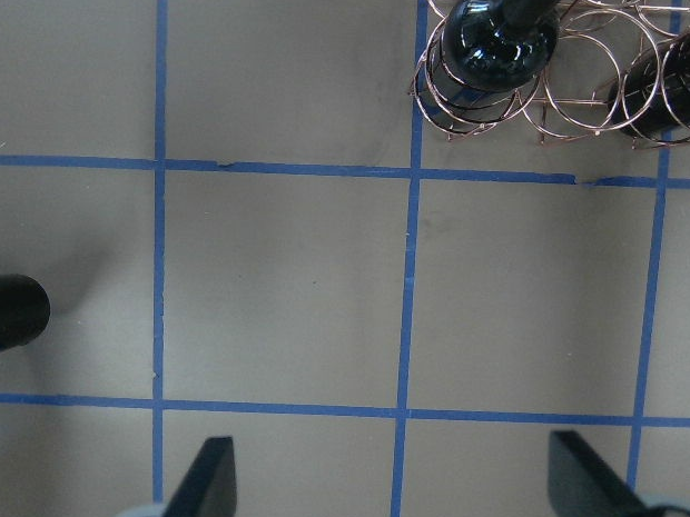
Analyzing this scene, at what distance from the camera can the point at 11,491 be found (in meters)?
0.54

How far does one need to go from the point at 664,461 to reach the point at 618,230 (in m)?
0.24

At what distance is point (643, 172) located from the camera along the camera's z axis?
0.49 meters

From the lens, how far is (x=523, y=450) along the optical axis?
0.52 meters

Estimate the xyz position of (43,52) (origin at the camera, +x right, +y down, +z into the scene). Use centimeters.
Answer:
(-28.3, -19.4, 48.3)

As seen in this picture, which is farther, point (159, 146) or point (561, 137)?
point (159, 146)

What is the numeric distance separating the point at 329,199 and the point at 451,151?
124 mm

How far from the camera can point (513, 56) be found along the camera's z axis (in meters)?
0.31

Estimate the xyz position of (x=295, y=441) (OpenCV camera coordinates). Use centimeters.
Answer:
(-5.0, 18.6, 52.4)

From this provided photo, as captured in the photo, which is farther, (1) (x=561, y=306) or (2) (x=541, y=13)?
(1) (x=561, y=306)

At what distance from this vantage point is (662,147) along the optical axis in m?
0.48

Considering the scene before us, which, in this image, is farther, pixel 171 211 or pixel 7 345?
pixel 171 211

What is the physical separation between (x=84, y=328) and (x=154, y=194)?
0.15 m

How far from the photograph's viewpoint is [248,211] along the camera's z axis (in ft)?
1.63

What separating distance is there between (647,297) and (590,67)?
229 mm

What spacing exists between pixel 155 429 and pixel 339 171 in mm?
319

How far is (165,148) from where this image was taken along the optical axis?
492 mm

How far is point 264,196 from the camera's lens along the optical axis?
1.624 feet

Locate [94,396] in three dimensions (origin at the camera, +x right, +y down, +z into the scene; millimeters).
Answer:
(-252, 139, 522)

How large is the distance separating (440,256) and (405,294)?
0.164ft

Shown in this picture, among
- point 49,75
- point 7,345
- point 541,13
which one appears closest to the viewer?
point 541,13

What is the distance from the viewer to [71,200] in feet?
1.64

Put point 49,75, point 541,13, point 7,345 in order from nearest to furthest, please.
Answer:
point 541,13 < point 7,345 < point 49,75
